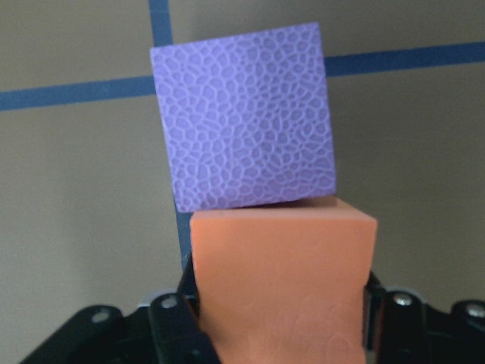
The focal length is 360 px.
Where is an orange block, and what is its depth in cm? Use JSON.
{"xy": [282, 288], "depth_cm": 11.9}
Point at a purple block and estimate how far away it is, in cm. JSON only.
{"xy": [242, 124], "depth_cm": 11.8}
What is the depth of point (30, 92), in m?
0.188
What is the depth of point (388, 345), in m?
0.081
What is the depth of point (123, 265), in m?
0.204
